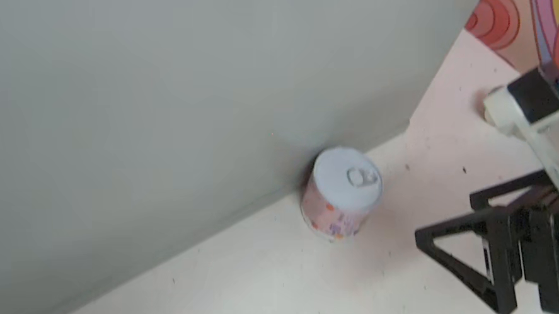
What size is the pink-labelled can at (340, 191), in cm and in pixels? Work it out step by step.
Real size ~ 9.2 cm
Endpoints: (319, 232), (362, 153)
Apparent size = sqrt((362 - 319)**2 + (232 - 153)**2) = 90 px
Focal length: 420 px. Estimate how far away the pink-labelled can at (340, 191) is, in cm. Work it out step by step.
Depth = focal length * real size / apparent size = 420 * 9.2 / 90 = 42.9 cm
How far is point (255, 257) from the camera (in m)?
0.44
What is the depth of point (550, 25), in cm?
69.7
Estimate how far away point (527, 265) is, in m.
0.28
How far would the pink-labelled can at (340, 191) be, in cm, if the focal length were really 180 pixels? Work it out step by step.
Depth = focal length * real size / apparent size = 180 * 9.2 / 90 = 18.4 cm
